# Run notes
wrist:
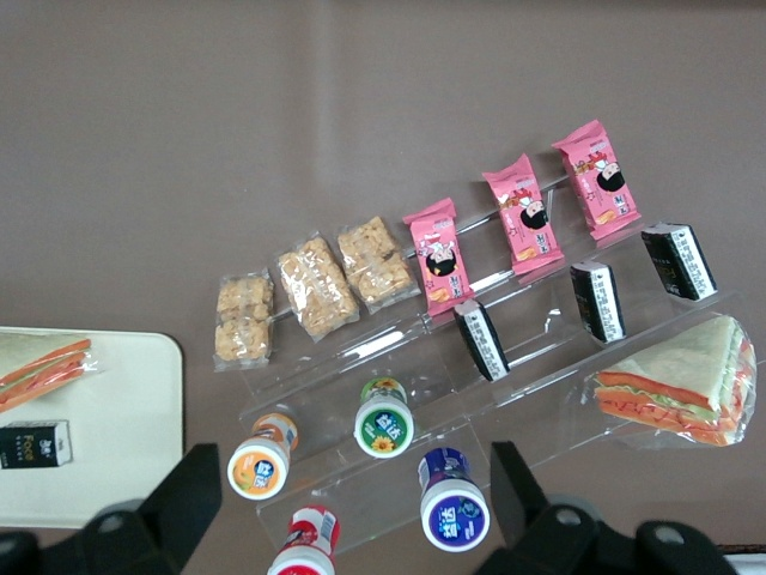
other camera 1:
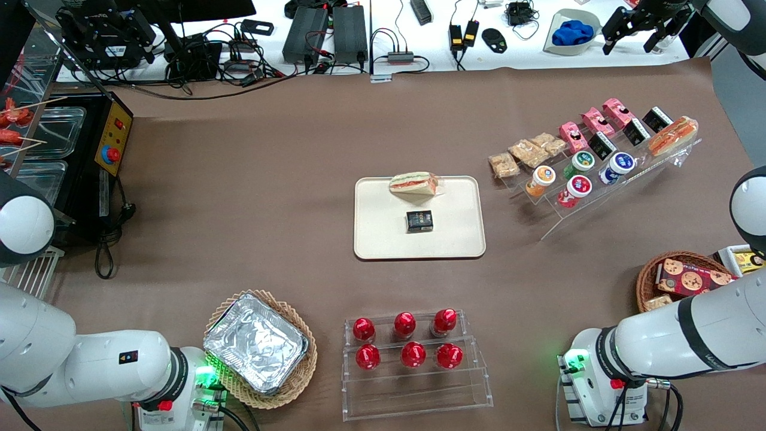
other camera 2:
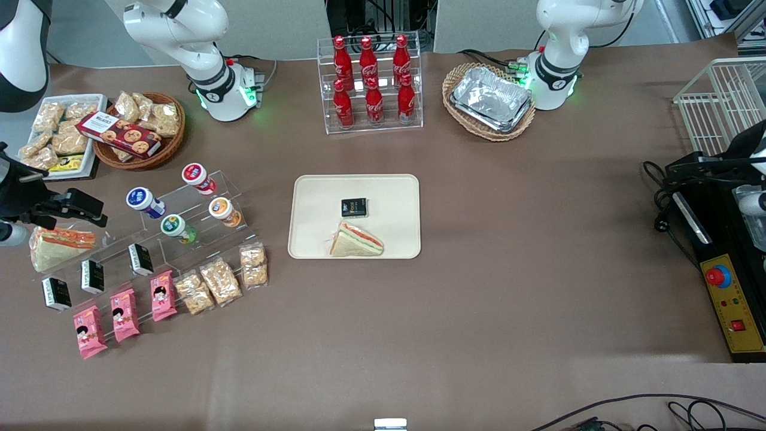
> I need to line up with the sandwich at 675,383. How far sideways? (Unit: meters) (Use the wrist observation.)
It comes to 0.238 m right.
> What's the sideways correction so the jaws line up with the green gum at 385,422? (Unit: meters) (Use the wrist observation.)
Maybe 0.005 m right.
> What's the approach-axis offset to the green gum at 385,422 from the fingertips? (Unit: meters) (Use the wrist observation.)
Around 0.270 m to go.
